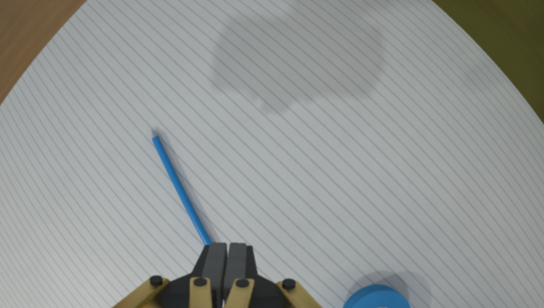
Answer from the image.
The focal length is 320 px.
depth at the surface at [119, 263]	263 mm.
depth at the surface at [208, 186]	270 mm.
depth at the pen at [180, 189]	263 mm.
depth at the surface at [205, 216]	268 mm.
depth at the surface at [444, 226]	263 mm.
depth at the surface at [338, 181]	269 mm.
